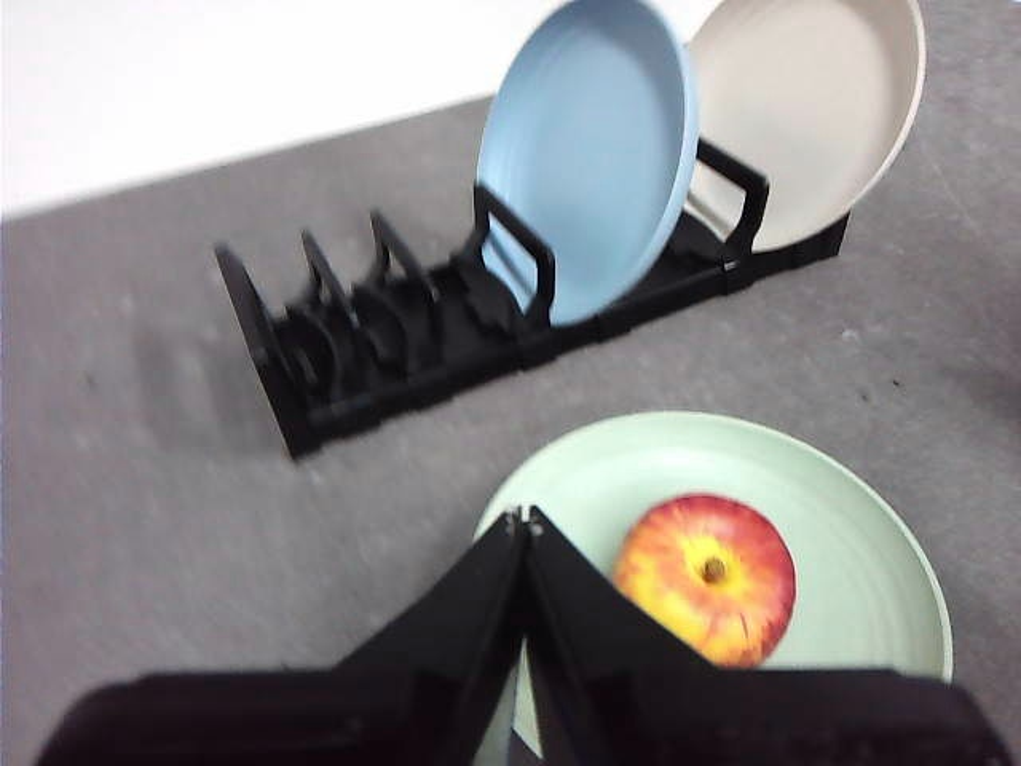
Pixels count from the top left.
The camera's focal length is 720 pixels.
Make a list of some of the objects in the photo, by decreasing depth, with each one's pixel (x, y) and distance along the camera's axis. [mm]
- beige plate: [820, 98]; 504 mm
- light blue plate: [591, 131]; 463 mm
- black dish rack: [407, 335]; 455 mm
- light green plate: [870, 596]; 320 mm
- red apple: [712, 570]; 287 mm

